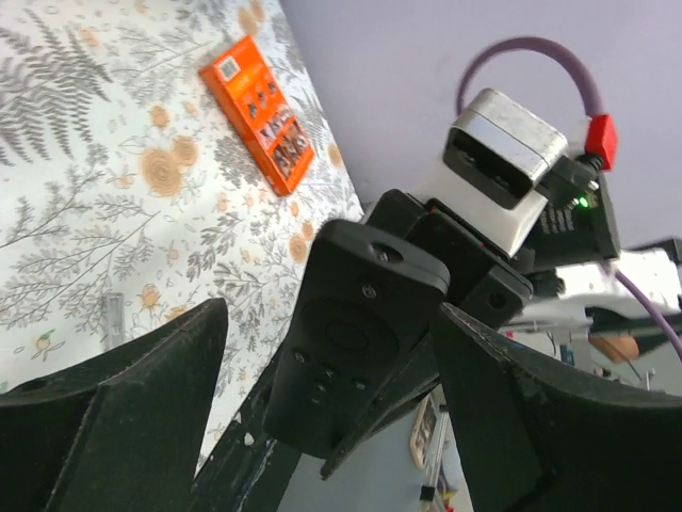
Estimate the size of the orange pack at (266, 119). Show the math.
True size ~ 17.2 cm
Endpoints: (224, 53), (302, 175)
Size in pixels = sqrt((302 - 224)**2 + (175 - 53)**2) = 145 px
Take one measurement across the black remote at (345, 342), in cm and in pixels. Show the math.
True size ~ 3.8 cm
Endpoints: (293, 316), (396, 368)
Size in pixels = sqrt((396 - 293)**2 + (368 - 316)**2) = 115 px
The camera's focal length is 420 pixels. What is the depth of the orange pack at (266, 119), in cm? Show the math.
Distance from the camera = focal length * true size / size in pixels = 420 * 17.2 / 145 = 49.8 cm
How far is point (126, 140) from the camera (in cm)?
36.2
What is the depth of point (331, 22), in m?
0.658
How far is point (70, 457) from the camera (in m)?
0.061
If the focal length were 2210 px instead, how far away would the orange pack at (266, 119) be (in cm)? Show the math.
Distance from the camera = focal length * true size / size in pixels = 2210 * 17.2 / 145 = 262.2 cm
